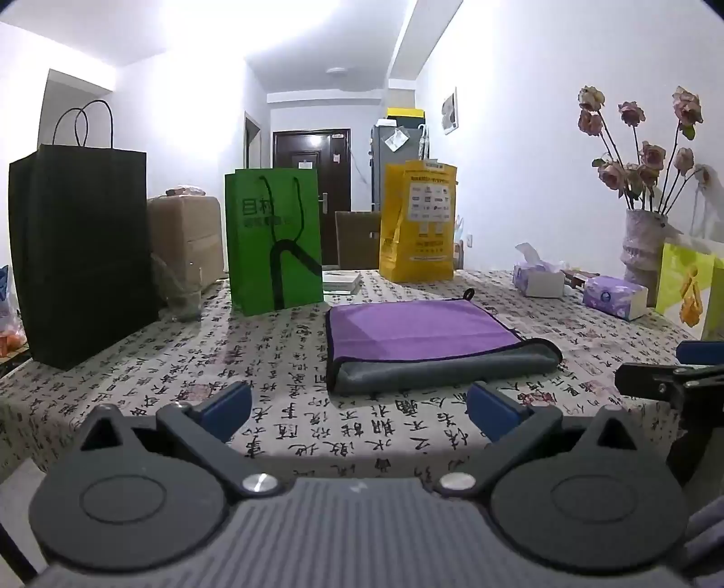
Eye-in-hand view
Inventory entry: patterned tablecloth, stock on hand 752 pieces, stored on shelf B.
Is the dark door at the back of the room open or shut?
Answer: Shut
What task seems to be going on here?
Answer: The robot seems to be folding the purple and grey cloth on the table.
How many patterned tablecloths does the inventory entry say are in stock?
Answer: The entry says there are 752 pieces in stock.
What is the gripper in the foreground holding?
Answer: Nothing
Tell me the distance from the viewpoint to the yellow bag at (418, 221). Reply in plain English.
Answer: The yellow bag at (418, 221) sits about 798 millimeters away.
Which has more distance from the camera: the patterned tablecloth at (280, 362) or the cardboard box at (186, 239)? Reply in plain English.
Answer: I think the cardboard box.
